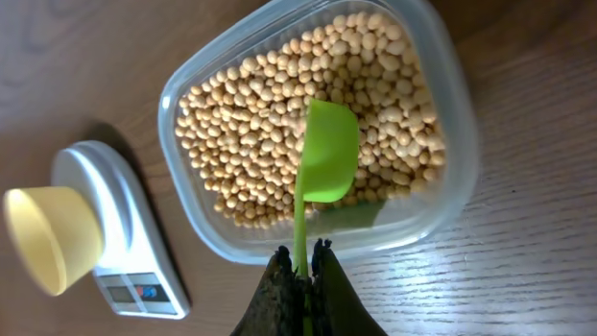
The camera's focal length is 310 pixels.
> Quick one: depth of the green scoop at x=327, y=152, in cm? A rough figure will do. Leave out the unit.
12
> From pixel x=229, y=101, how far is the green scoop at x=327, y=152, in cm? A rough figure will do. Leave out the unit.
8
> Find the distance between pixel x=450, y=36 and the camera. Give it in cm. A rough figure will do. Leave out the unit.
16
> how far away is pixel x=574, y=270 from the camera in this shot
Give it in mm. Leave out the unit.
161
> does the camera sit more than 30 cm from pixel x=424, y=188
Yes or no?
no
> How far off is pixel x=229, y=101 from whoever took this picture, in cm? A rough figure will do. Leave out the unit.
17
